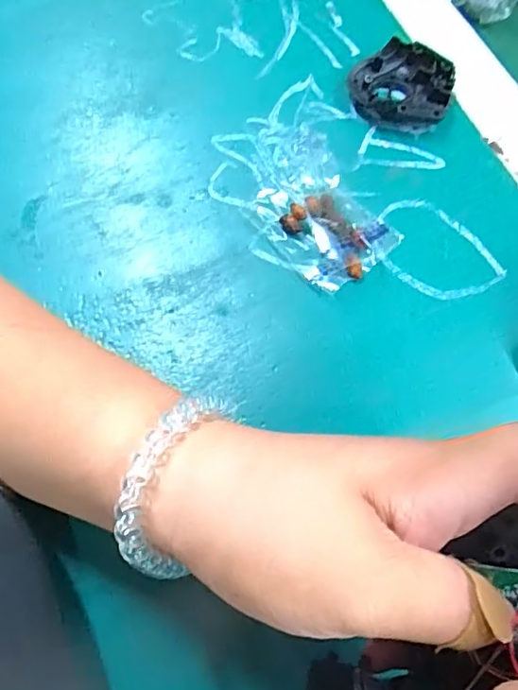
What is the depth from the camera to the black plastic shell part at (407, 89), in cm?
32.3
